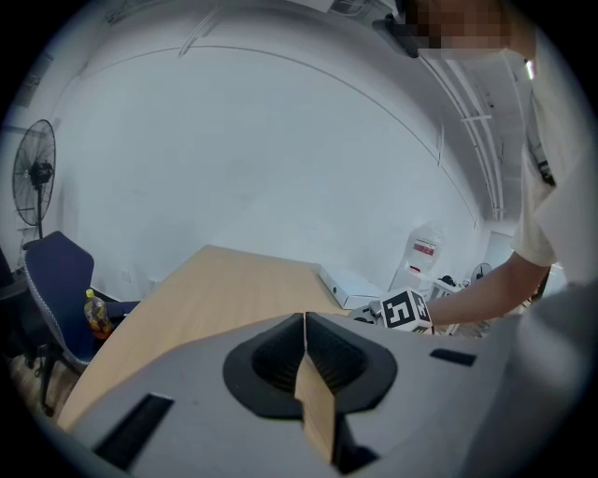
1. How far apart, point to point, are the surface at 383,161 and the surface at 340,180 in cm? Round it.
44
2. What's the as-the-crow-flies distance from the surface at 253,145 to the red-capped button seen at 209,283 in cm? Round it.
not found
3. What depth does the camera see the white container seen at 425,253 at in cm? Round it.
102
